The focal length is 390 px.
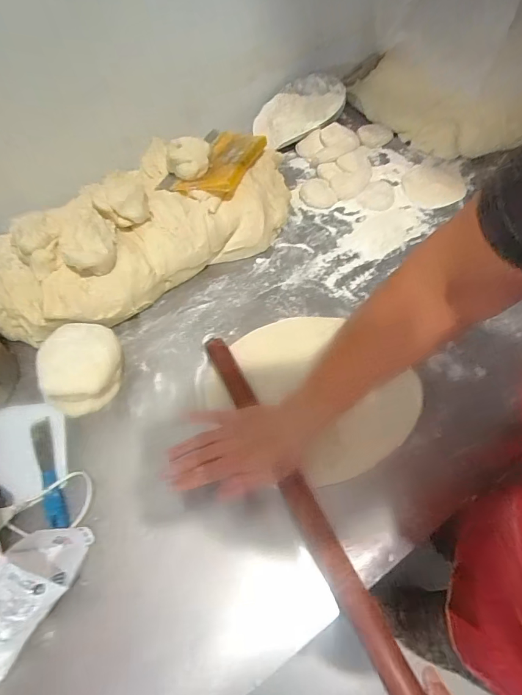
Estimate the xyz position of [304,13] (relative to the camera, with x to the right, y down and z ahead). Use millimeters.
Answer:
(86, -679, 821)

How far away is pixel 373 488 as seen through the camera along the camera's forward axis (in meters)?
0.448

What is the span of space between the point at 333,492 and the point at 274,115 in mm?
741

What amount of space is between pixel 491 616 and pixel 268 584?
0.960 feet

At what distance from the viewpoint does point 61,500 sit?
441 mm

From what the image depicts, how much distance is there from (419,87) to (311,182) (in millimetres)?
319

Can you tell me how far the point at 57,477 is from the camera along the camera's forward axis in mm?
454

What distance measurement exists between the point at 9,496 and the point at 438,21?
110.2 cm

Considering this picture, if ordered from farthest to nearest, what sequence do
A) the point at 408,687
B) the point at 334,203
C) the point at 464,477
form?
1. the point at 334,203
2. the point at 464,477
3. the point at 408,687

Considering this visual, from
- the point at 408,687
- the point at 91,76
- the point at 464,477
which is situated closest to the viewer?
the point at 408,687

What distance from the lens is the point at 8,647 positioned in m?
0.342

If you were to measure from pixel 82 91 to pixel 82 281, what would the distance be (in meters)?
0.332

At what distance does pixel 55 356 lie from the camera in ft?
1.541

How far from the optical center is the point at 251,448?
414mm

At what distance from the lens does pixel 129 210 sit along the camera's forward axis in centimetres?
55.6

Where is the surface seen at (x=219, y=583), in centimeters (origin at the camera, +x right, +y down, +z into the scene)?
(-4.5, 25.6, 40.8)

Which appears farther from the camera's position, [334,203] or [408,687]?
[334,203]

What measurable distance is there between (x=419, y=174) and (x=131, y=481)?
717mm

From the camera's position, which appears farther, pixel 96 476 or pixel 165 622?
pixel 96 476

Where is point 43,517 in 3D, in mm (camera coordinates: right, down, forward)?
(-258, 201, 440)

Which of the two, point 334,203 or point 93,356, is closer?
point 93,356

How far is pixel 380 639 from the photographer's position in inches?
13.67

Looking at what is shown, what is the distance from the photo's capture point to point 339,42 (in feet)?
3.224
